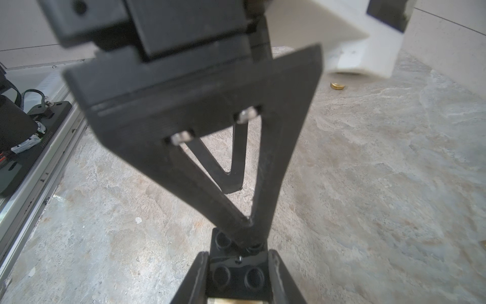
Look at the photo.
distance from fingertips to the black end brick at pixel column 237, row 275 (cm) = 1.4
